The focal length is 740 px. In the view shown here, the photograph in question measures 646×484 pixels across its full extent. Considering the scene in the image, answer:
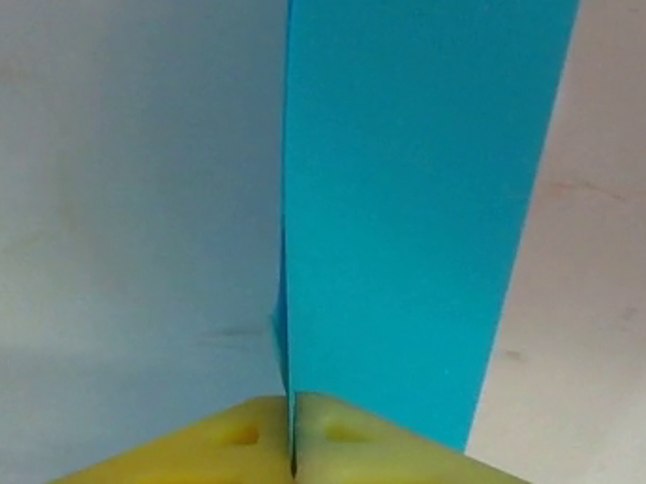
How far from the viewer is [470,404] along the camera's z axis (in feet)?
0.577

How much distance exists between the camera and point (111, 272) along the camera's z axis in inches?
5.16

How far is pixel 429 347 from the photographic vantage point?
0.547ft

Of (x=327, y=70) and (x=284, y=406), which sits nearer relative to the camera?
(x=284, y=406)

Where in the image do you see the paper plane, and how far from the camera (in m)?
(438, 96), 0.155 m

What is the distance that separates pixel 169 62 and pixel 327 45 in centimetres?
3.3

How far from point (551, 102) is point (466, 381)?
2.61 inches

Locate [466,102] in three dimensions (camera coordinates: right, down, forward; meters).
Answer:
(0.031, -0.030, 0.158)

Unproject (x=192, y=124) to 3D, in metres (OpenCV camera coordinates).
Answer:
(-0.024, -0.021, 0.131)

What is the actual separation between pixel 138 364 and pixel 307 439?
0.066m

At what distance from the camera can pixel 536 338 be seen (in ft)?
0.591

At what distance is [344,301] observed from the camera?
155mm

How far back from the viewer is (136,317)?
13.5 cm

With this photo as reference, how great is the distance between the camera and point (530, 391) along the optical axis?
183mm

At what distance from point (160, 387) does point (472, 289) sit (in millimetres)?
72

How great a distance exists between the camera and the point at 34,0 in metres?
0.114

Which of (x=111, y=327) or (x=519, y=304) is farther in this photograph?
(x=519, y=304)
